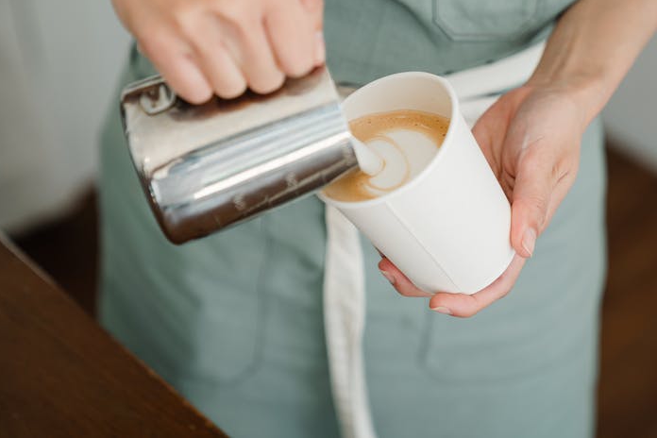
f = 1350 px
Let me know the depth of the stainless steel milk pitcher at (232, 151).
639mm
